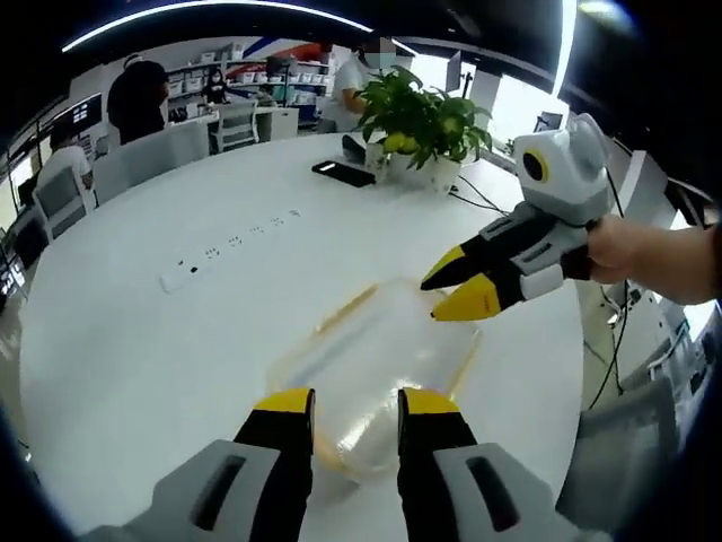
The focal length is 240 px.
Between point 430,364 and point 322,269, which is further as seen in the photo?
point 322,269

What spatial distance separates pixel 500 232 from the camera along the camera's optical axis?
169 millimetres

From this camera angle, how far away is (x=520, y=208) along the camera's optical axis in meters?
0.170

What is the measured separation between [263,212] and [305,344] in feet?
0.922

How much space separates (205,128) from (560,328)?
9.759 ft

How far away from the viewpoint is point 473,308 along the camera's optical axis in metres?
0.145

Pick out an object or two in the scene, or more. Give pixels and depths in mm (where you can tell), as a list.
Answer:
- potted plant (426, 117): 445 mm
- dark phone (345, 173): 584 mm
- clear container (377, 368)
- white power strip (231, 247): 325 mm
- white table (135, 338)

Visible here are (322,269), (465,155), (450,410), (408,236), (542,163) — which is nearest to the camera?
(450,410)

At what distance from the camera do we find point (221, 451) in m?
0.047

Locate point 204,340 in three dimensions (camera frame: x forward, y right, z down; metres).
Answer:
(0.215, -0.166, 0.066)

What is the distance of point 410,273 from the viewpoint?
1.124 ft

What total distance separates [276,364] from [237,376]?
4.3cm

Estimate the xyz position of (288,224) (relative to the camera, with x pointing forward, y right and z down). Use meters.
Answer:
(0.389, -0.118, -0.095)

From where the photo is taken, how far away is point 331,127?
3.733ft

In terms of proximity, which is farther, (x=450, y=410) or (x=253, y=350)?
(x=253, y=350)

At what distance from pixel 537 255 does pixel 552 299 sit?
36.1cm

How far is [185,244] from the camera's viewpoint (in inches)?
12.45

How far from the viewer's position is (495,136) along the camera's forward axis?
3.099m
